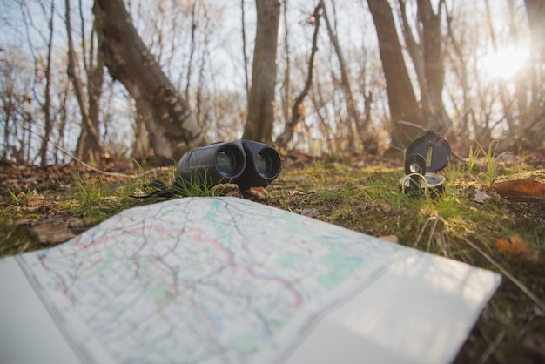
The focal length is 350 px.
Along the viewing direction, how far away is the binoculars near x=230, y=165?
Approximately 46.4 cm
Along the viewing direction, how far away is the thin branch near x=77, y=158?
Approximately 70.1 cm
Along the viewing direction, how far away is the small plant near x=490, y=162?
Approximately 44.7 cm
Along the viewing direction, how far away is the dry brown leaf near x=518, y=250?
Approximately 28.6 cm
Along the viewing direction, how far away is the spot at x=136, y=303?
Approximately 26.5 cm
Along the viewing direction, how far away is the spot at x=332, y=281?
Approximately 26.8 cm
